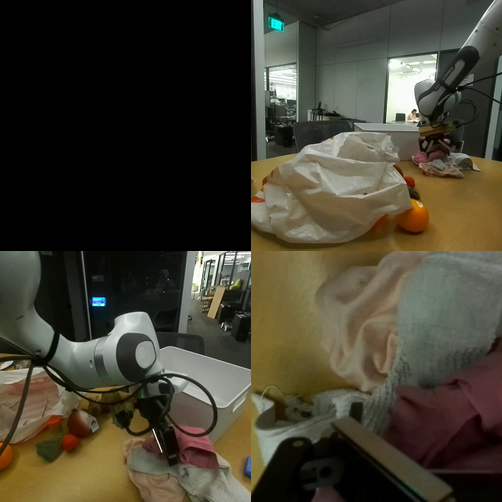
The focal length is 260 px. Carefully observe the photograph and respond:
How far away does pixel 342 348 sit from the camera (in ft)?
0.657

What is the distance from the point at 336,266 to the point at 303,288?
0.036 metres

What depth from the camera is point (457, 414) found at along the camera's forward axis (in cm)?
11.7

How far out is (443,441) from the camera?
117mm

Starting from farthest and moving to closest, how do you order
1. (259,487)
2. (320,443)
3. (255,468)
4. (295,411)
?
(255,468), (295,411), (320,443), (259,487)

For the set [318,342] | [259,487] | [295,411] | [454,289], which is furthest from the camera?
[295,411]

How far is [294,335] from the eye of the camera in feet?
0.791

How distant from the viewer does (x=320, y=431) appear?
0.230 m

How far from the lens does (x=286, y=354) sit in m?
0.256

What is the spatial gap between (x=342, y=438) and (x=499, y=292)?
10.3cm

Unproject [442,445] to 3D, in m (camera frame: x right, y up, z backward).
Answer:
(0.030, -0.032, -0.117)

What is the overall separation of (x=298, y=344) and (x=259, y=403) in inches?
3.87

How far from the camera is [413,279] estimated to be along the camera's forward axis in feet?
0.473

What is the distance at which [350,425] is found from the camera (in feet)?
0.403

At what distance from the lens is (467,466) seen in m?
0.115

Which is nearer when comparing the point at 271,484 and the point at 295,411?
the point at 271,484

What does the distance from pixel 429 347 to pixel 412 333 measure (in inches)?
0.51

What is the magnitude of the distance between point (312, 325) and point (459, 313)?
0.456ft

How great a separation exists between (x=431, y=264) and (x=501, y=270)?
0.115 ft

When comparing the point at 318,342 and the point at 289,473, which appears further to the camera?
the point at 318,342

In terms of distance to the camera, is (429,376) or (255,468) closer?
(429,376)

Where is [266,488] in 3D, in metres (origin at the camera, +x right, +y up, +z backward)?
(-0.034, -0.035, -0.080)

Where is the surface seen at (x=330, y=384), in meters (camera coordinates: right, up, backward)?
(-0.046, -0.007, -0.255)
